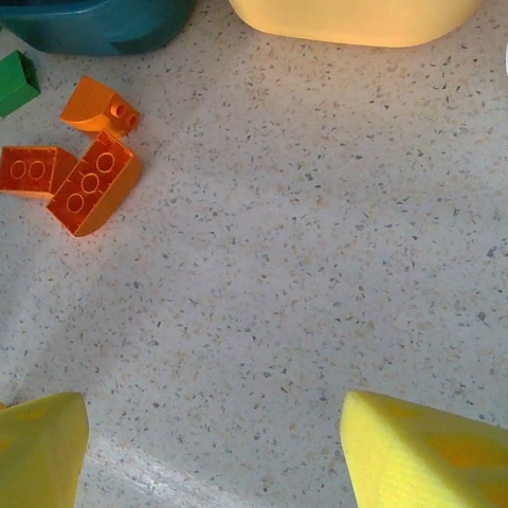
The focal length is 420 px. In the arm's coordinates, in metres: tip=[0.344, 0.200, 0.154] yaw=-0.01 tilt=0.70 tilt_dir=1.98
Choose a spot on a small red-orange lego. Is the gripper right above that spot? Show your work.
Small red-orange lego: pixel (93, 110)
Where the gripper would land: (295, 362)
Gap right in the image ~ -0.111 m
Gap up in the image ~ 0.150 m
Image right, in the arm's axes = (cos(yaw), sin(yaw)) = (cos(-0.01), sin(-0.01)) = (1.000, -0.010)
Image up, in the arm's axes = (-sin(yaw), cos(yaw)) = (0.010, 1.000)
Move = gap right * image right + gap up * image up = -0.111 * (1.000, -0.010) + 0.150 * (0.010, 1.000) = (-0.110, 0.151) m
Goal = tip + move = (0.344, 0.200) + (-0.110, 0.151) = (0.234, 0.351) m
Distance to move = sqrt((-0.110)**2 + 0.151**2) = 0.187 m
Lined up (within 0.02 m)? 0.187 >= 0.02, so no
